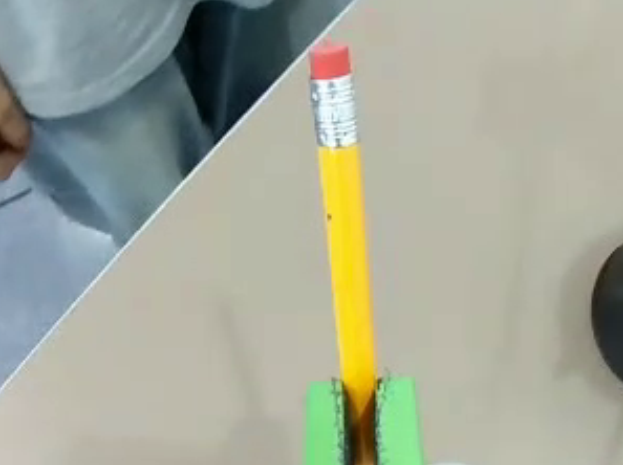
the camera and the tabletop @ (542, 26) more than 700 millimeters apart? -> No.
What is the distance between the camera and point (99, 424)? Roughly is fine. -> About 317 millimeters.
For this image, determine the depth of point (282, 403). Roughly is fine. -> About 319 millimeters.
